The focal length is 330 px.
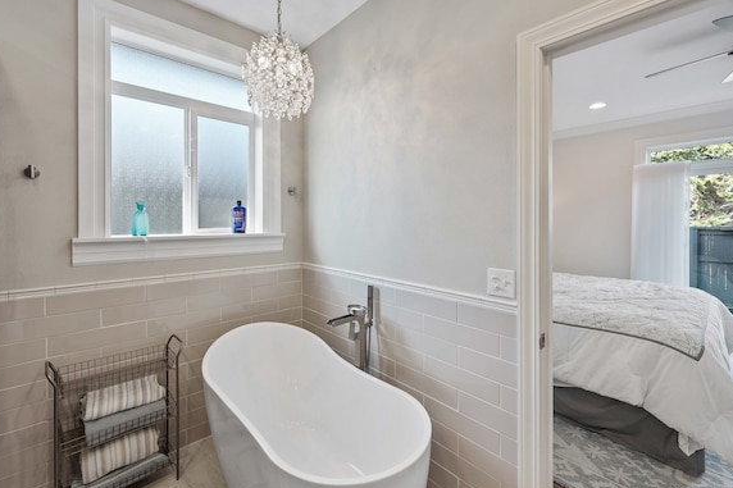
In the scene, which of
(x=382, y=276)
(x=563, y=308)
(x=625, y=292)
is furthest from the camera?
(x=625, y=292)

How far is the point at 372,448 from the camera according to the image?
157 centimetres

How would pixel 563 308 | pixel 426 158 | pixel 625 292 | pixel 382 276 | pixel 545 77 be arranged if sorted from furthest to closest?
pixel 625 292
pixel 563 308
pixel 382 276
pixel 426 158
pixel 545 77

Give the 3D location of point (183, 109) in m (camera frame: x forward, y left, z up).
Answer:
(2.07, 1.15, 0.86)

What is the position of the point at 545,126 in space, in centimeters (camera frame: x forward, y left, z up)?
(120, -67, 44)

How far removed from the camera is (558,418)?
2322mm

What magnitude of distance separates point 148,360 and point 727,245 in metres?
5.72

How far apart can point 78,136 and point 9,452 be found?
146 cm

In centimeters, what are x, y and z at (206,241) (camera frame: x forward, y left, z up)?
(204, 98, 2)

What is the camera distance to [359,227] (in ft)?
6.60

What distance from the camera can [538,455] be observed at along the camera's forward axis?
1.24 metres

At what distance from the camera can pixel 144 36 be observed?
71.4 inches

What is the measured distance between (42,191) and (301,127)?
4.89 feet

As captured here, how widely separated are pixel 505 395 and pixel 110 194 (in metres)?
2.15

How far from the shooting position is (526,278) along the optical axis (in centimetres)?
123

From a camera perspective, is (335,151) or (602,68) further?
(602,68)

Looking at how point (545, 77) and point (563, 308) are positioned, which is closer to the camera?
point (545, 77)

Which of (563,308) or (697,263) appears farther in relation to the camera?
(697,263)

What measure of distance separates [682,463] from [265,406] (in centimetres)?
234

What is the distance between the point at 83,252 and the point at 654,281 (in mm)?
5307

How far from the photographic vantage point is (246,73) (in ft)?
4.60

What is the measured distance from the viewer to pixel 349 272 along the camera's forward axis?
2.09m

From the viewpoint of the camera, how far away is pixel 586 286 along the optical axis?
3.09 meters
